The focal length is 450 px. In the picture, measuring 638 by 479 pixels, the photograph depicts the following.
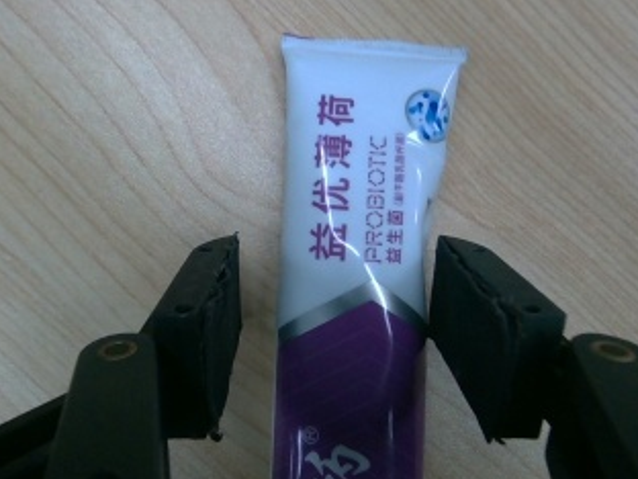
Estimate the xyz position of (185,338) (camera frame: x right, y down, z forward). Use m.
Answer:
(-0.020, 0.015, 0.066)

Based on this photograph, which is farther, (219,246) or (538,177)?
(538,177)

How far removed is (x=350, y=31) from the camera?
0.392 feet

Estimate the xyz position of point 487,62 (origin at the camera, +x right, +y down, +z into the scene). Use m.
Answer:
(0.046, -0.048, 0.122)

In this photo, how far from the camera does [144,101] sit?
11.3cm

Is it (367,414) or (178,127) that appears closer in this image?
(367,414)

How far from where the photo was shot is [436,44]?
0.398 ft

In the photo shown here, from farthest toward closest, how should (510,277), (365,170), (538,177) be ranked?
(538,177) → (365,170) → (510,277)

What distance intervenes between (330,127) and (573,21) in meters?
0.08

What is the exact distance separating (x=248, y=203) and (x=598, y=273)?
0.310 feet

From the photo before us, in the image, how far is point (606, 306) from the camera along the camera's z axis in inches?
4.75

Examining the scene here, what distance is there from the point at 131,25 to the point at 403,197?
0.275 feet

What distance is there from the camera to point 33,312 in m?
0.11

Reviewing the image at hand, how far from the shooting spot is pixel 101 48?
0.11 m

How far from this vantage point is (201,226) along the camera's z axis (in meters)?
0.11

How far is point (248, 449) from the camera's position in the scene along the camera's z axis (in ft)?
0.36

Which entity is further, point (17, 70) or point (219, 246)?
point (17, 70)

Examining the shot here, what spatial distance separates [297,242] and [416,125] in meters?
0.04

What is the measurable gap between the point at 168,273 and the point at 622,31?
0.14m

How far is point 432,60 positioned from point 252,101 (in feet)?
0.15

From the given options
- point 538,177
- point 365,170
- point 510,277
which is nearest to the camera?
point 510,277

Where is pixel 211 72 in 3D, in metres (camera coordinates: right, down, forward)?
(-0.028, -0.044, 0.115)

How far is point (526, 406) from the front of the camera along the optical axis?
7.0 centimetres
